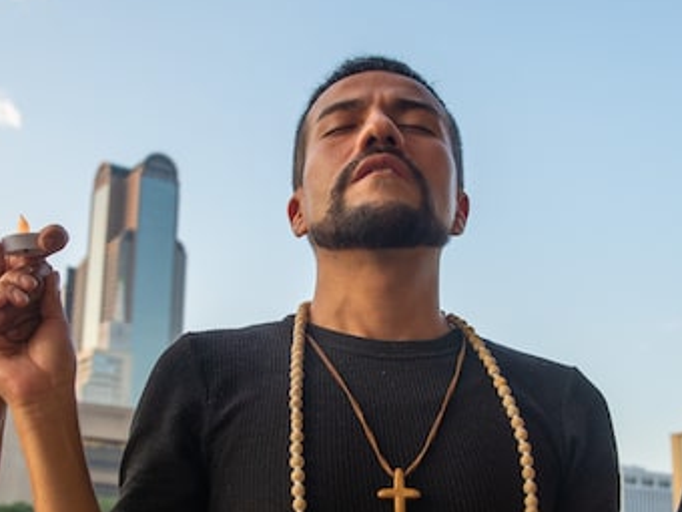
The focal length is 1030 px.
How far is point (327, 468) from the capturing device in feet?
5.69

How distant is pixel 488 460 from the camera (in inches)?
70.4

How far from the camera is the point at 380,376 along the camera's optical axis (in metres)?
1.91

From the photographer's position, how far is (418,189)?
1.98 meters

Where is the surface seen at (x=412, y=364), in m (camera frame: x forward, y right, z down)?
(1.95, 0.14, 0.21)

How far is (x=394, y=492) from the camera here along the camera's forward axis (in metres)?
1.67

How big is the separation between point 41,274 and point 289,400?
0.48m

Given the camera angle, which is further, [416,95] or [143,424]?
[416,95]

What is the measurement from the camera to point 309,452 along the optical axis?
1.76m

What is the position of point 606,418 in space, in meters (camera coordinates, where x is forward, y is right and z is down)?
(2.05, 0.54, 0.33)

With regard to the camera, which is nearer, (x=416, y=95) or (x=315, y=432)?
(x=315, y=432)

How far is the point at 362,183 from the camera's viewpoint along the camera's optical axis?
1975 millimetres

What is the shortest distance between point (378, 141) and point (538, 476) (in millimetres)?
707

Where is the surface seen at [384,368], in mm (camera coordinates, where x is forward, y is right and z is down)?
(1924, 82, 212)

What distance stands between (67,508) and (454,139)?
116cm

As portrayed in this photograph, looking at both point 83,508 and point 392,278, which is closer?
point 83,508

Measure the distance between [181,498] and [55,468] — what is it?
0.87 ft

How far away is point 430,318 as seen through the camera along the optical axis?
81.6 inches

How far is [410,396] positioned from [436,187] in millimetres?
423

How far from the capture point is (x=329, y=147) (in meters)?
2.08

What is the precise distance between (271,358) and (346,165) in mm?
401
